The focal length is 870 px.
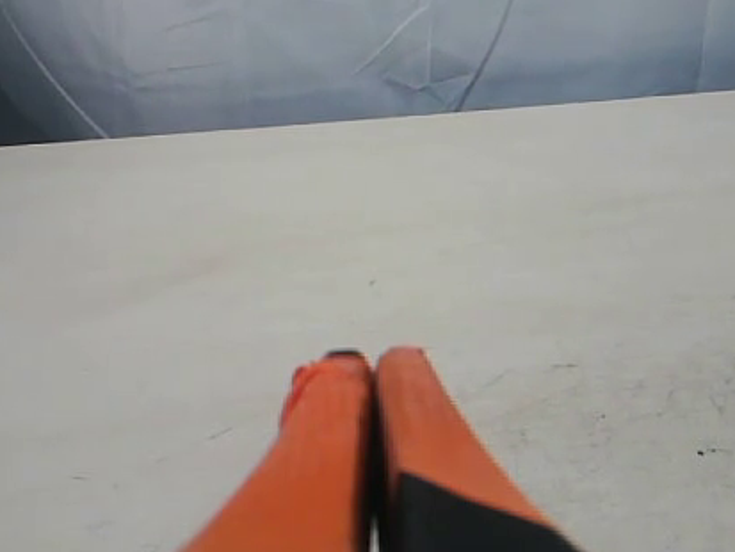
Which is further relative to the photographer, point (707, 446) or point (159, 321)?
point (159, 321)

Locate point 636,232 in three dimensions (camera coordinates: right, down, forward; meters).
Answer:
(0.163, -0.027, 0.533)

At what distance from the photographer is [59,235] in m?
0.548

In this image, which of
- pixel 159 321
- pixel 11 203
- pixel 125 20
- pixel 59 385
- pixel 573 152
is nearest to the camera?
pixel 59 385

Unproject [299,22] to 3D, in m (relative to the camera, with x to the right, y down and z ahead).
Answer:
(-0.055, -0.207, 0.698)

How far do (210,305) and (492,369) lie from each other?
15.6cm

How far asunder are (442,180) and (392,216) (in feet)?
0.199

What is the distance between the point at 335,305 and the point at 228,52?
31.3 centimetres

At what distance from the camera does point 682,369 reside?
1.405 ft

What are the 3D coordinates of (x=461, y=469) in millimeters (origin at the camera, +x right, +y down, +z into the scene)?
(9, 18, 87)

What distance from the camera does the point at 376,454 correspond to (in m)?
0.103

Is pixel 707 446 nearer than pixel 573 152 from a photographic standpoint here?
Yes

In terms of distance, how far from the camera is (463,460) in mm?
89

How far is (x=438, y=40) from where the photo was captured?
726 mm

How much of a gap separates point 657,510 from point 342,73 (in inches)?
18.60

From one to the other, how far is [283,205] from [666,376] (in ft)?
0.857

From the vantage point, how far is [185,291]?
49.2 centimetres

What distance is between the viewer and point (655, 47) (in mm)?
752

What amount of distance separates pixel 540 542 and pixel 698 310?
0.423 m

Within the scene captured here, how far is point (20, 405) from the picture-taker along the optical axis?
16.54 inches

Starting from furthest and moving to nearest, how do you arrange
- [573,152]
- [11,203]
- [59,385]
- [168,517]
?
1. [573,152]
2. [11,203]
3. [59,385]
4. [168,517]

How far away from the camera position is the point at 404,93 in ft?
2.453

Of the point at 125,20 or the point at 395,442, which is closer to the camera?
the point at 395,442
